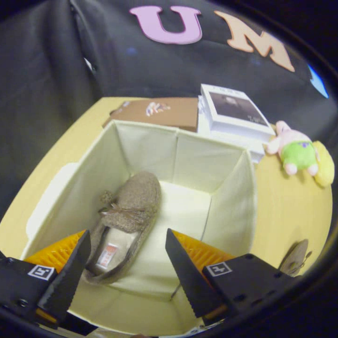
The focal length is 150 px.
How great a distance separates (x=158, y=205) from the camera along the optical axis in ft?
0.785

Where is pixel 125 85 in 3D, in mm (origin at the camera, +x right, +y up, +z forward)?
(-207, 542, 718)

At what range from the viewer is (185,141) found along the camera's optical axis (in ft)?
0.687

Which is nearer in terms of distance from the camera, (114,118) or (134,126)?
(134,126)

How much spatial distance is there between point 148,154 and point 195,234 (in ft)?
0.593

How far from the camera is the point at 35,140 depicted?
419 millimetres

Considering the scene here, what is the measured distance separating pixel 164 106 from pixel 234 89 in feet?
1.444

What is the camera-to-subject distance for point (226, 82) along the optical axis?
0.591 metres

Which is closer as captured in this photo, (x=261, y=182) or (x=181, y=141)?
(x=181, y=141)

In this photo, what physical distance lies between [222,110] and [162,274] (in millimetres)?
428

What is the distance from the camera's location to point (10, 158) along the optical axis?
320 millimetres

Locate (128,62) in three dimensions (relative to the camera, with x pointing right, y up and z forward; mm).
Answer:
(-159, 636, 590)

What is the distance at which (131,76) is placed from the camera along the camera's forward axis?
66.8cm

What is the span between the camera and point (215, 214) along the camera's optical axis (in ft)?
0.791

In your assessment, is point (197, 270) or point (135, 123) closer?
point (197, 270)

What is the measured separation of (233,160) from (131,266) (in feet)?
0.825

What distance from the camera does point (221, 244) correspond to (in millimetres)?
166

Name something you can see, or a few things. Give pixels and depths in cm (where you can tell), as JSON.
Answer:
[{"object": "table", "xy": [286, 211]}, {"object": "cream fabric storage box", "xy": [229, 187], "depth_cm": 22.0}]
